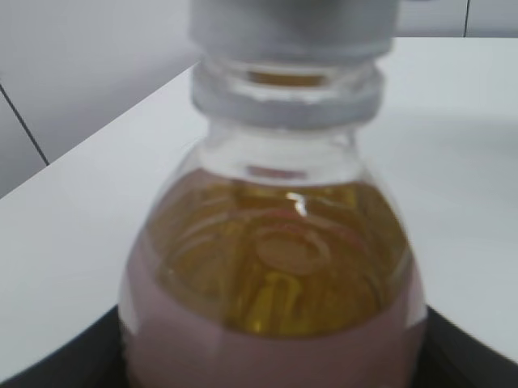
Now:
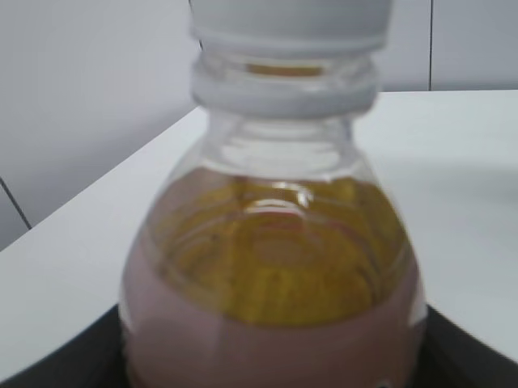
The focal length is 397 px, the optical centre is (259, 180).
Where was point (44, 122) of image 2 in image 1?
[59, 57]
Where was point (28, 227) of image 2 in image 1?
[46, 164]
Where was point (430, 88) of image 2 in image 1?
[464, 34]
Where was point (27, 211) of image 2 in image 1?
[44, 148]
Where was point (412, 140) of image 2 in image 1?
[443, 88]
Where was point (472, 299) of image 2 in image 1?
[498, 248]
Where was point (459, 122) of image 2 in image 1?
[494, 71]
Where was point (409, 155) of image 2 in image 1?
[438, 103]
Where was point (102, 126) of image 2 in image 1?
[118, 65]
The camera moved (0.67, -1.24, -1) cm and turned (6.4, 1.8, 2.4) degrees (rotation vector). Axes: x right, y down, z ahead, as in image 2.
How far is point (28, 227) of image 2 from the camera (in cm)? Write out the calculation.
Match in image 1: (46, 164)
Lens distortion: small
Corrected for the turn = (46, 164) rotated by (-6.4, -1.8, -2.4) degrees = (29, 218)
Parallax in y = 218 - 227 = -9 px, too small to triangulate
Depth by eye ~ 53.2 cm
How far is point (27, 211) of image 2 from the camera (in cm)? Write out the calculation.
Match in image 1: (44, 148)
Lens distortion: small
Corrected for the turn = (44, 148) rotated by (-6.4, -1.8, -2.4) degrees = (28, 202)
Parallax in y = 202 - 211 = -9 px, too small to triangulate
Depth by eye ~ 53.1 cm
